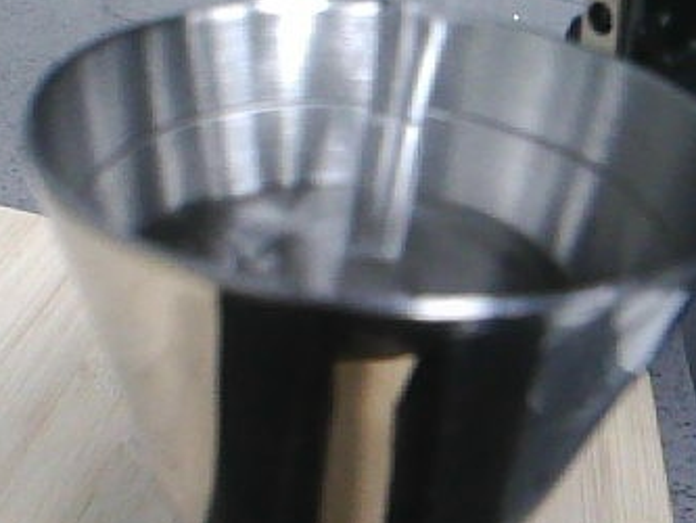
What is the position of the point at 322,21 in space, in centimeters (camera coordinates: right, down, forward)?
(-0.3, -2.6, 11.1)

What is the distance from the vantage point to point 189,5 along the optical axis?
1.949ft

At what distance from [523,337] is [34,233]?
287 millimetres

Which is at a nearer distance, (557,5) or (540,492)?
(540,492)

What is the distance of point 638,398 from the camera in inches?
13.13

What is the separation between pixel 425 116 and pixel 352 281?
0.066ft

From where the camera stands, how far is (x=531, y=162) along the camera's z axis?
11.1 centimetres

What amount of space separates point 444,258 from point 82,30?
1.493 feet

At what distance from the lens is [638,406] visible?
0.329 m

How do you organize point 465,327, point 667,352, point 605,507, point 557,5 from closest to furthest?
point 465,327
point 605,507
point 667,352
point 557,5

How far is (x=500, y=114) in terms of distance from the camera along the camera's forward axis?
11.2 centimetres

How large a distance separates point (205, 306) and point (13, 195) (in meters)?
0.339

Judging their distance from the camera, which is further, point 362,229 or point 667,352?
point 667,352

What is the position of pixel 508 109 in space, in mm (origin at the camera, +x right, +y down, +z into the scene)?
(17, -16, 111)

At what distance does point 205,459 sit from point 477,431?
0.063 feet

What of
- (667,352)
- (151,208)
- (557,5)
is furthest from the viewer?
(557,5)

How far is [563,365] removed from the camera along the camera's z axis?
0.065 metres

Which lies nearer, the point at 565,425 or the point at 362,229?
the point at 565,425

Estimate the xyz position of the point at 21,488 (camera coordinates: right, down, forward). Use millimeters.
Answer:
(-75, 52, 235)

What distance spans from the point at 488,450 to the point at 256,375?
0.055 feet

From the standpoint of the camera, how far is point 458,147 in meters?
0.115

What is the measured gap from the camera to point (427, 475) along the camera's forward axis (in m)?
0.068

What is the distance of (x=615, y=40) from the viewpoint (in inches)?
5.67
